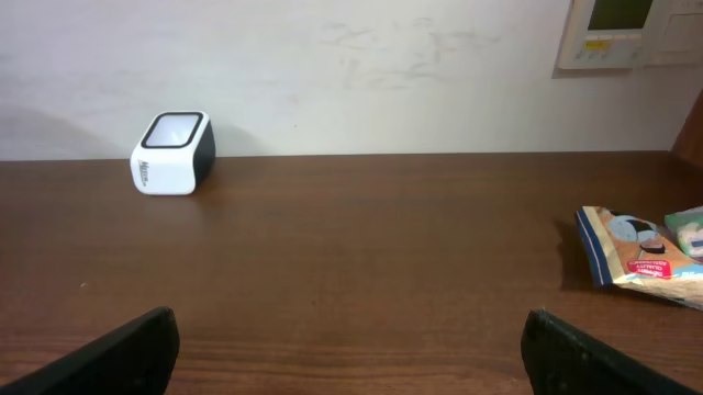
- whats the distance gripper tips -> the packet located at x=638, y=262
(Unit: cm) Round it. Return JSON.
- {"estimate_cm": 32}
